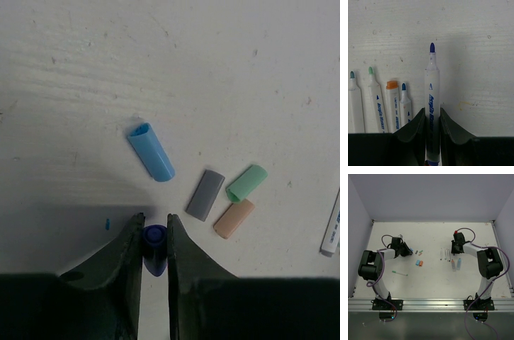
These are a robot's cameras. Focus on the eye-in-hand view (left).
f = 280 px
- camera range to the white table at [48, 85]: 11.1 centimetres
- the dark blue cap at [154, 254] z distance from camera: 12.4 centimetres
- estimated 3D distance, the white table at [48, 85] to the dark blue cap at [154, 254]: 8.4 centimetres
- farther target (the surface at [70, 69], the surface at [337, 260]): the surface at [337, 260]
